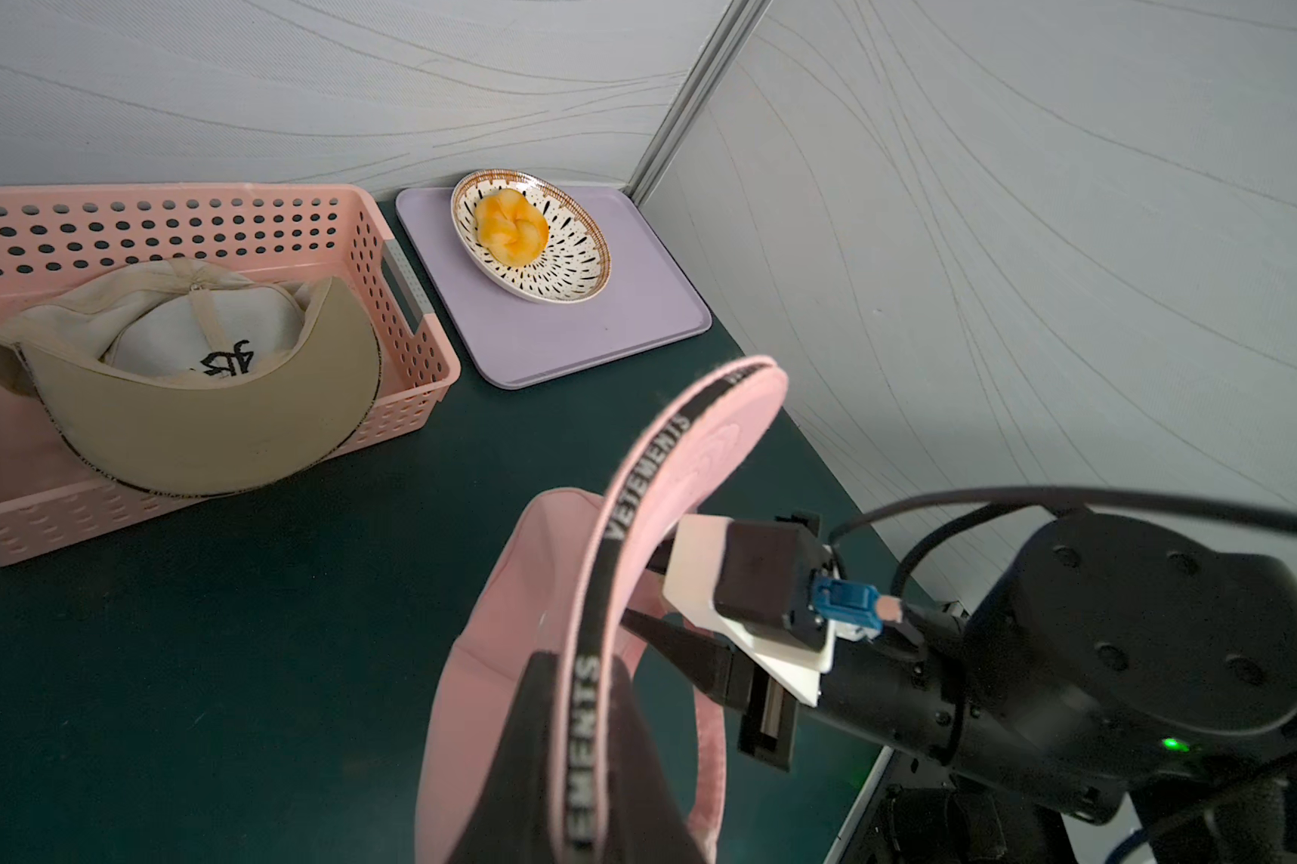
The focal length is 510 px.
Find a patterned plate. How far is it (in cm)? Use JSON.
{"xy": [565, 264], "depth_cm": 64.1}
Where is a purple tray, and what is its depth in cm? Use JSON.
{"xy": [615, 328], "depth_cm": 63.7}
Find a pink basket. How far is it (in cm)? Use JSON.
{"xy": [97, 231], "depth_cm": 36.5}
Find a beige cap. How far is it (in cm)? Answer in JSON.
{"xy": [196, 421], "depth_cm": 29.6}
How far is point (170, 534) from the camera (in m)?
0.34
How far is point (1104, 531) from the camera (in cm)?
17.0
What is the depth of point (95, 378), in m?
0.28
